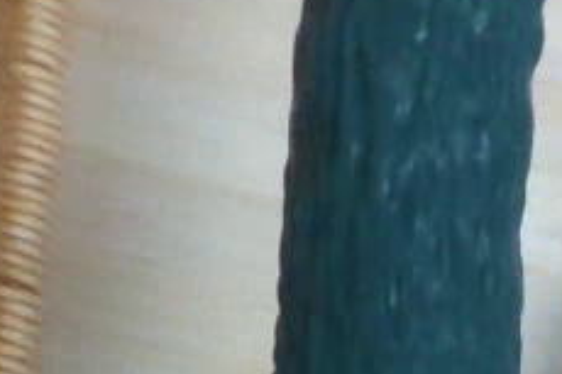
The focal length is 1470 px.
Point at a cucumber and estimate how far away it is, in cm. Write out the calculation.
Location: (421, 28)
Opposite edges: (282, 286), (521, 296)
Size in pixels = sqrt((521 - 282)^2 + (296 - 286)^2) = 239 px
True size: about 3.0 cm
Depth = focal length * true size / size in pixels = 1470 * 3.0 / 239 = 18.5 cm
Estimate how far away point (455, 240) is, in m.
0.180
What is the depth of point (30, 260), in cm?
28.0
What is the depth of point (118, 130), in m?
0.340
